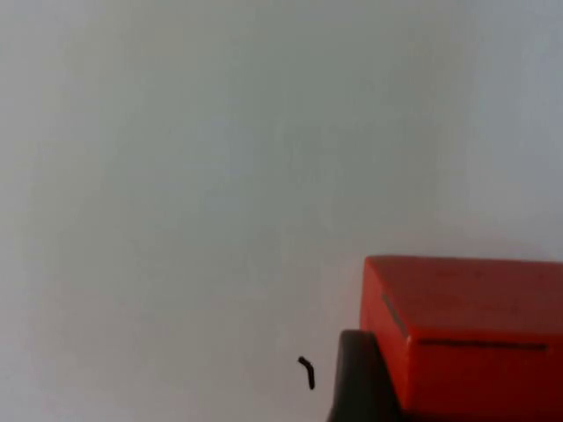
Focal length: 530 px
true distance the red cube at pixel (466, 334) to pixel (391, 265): 4 cm.
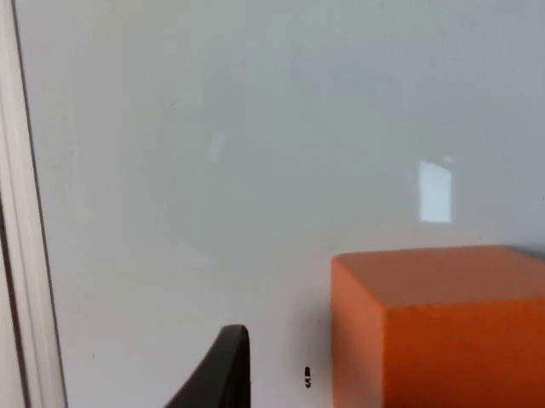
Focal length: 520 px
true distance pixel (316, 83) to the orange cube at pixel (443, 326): 8 cm.
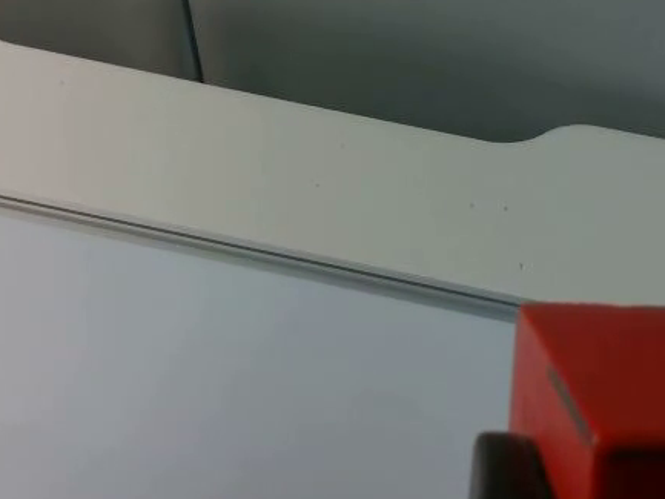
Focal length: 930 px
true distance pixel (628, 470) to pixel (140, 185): 51 cm.
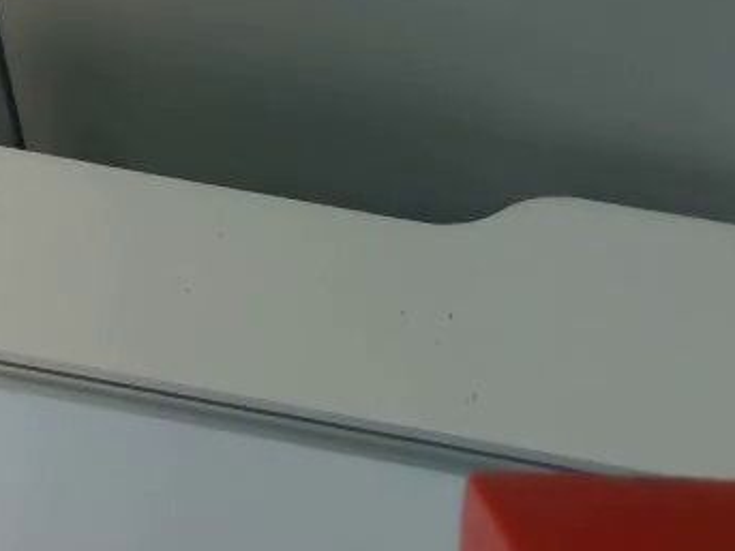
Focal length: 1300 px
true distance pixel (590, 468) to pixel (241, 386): 14 cm.
